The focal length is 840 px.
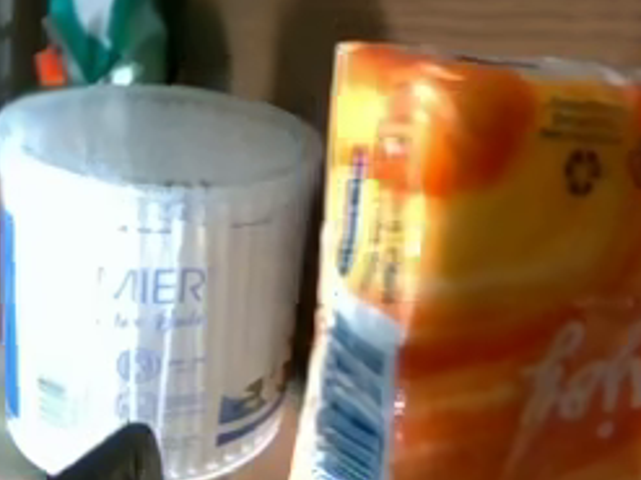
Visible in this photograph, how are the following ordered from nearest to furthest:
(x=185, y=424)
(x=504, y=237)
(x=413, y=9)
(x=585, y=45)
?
(x=504, y=237) → (x=585, y=45) → (x=413, y=9) → (x=185, y=424)

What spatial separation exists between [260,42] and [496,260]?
0.201 m

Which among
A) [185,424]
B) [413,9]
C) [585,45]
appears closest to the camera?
[585,45]

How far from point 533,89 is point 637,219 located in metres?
0.020

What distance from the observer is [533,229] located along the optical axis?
0.081m

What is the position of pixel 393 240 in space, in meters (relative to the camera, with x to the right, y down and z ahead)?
(0.007, 0.000, 0.082)

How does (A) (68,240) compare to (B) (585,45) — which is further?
(A) (68,240)

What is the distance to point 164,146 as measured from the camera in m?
0.203

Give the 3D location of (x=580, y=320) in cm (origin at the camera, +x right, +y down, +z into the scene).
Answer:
(2.8, 0.8, 8.7)

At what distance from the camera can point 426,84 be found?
77 mm

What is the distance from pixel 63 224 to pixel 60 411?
48 mm

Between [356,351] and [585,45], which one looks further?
[585,45]

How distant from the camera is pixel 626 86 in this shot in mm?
82

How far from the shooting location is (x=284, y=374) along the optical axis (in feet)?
0.759

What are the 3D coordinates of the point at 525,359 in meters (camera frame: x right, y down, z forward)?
(0.021, 0.012, 0.086)

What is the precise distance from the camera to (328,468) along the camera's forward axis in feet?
0.312

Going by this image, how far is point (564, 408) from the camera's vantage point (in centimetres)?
9.0

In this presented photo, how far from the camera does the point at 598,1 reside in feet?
0.414

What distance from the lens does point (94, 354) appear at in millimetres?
199

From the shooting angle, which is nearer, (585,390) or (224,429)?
(585,390)

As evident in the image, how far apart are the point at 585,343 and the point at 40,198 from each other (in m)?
0.137

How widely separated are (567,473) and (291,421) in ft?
0.545

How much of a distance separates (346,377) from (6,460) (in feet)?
3.547
